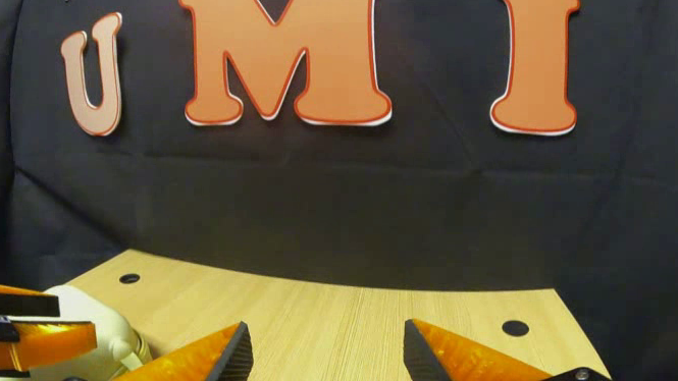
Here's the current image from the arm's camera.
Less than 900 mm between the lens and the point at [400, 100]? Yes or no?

Yes.

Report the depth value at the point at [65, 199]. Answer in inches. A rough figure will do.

28 in.

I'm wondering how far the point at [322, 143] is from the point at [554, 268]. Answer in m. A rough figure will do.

0.56 m.

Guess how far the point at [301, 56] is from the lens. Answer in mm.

469 mm.

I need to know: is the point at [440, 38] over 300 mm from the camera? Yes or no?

Yes.

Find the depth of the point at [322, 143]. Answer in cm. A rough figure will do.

53 cm.

